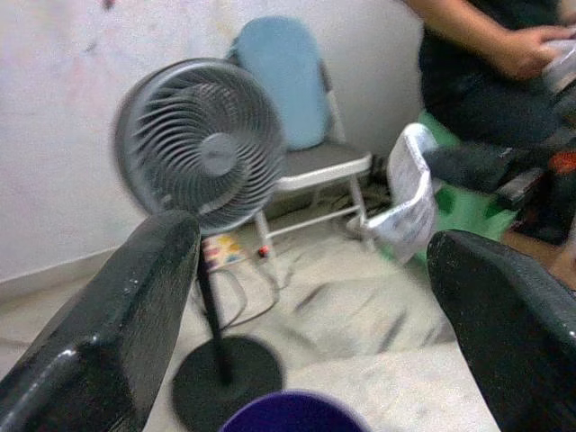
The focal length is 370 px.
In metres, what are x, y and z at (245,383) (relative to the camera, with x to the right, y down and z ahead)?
(-0.111, 0.419, 0.903)

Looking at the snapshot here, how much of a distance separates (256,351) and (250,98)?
2.270 feet

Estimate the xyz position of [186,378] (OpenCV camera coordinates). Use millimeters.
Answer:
(-260, 414, 921)

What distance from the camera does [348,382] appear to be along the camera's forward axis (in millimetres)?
926

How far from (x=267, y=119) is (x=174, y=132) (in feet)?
0.50

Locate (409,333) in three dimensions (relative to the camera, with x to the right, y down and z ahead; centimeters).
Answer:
(34.2, 34.3, 105.2)

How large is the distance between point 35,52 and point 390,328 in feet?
4.05

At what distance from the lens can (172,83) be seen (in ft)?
1.58

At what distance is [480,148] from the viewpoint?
0.25m

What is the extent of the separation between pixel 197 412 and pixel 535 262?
36.73 inches

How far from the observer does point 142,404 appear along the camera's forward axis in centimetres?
6.8

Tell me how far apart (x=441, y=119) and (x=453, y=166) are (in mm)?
838

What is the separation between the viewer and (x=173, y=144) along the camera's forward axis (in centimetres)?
50.0

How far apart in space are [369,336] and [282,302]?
0.28 m

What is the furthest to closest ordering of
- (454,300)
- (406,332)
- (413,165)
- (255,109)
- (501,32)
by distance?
(406,332) > (501,32) > (255,109) > (413,165) > (454,300)

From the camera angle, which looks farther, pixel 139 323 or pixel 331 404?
pixel 331 404

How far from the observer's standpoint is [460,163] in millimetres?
250

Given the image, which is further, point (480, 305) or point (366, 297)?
point (366, 297)

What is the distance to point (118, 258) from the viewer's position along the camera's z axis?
6.9 centimetres

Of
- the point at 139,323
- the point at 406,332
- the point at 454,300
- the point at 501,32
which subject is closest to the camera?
the point at 139,323

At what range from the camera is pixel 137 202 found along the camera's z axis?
1.650 ft

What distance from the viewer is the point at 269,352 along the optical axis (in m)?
0.98

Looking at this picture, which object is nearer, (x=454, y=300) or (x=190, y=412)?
(x=454, y=300)
